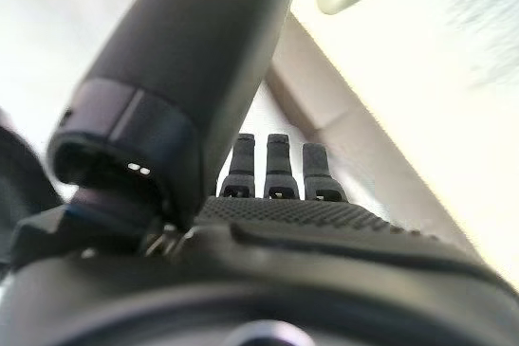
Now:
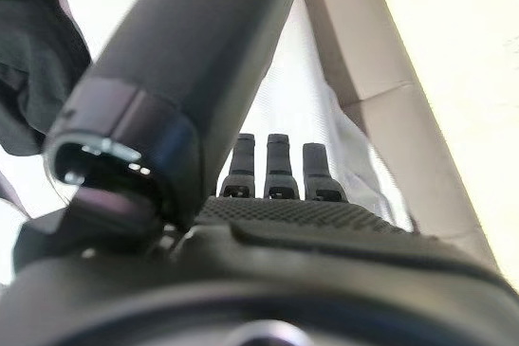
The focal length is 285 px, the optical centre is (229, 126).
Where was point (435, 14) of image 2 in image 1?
[356, 36]
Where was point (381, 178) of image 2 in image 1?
[359, 195]
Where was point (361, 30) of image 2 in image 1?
[303, 69]
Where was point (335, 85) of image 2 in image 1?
[294, 122]
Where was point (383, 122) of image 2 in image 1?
[345, 144]
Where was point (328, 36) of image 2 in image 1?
[276, 80]
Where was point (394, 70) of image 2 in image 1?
[340, 96]
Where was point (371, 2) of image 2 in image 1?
[304, 43]
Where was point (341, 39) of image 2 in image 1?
[288, 80]
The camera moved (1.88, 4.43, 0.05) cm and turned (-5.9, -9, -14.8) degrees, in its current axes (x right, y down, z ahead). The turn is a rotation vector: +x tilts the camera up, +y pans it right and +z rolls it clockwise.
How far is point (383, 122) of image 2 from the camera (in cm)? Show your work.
Same point in image 1: (345, 144)
Lens distortion: small
Corrected for the turn = (345, 144) rotated by (5.9, 9, 14.8) degrees = (394, 152)
Shift in y = 152 − 122 = 30 px
Pixels from centre = 152 − 126 = 26 px
Depth = (focal length × move down − pixels from centre × move ahead) ÷ shift = (285 × 4.43 − 26 × 0.05) ÷ 30 = (1262.55 − 1.3) ÷ 30 = 1261.25 ÷ 30 = 42.0 cm
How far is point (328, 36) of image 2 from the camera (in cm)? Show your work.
Same point in image 1: (276, 80)
Lens distortion: small
Corrected for the turn = (276, 80) rotated by (5.9, 9, 14.8) degrees = (340, 67)
Shift in y = 67 − 36 = 31 px
Pixels from centre = 67 − 126 = -59 px
Depth = (focal length × move down − pixels from centre × move ahead) ÷ shift = (285 × 4.43 − (-59) × 0.05) ÷ 31 = (1262.55 − (-2.95)) ÷ 31 = 1265.5 ÷ 31 = 40.8 cm
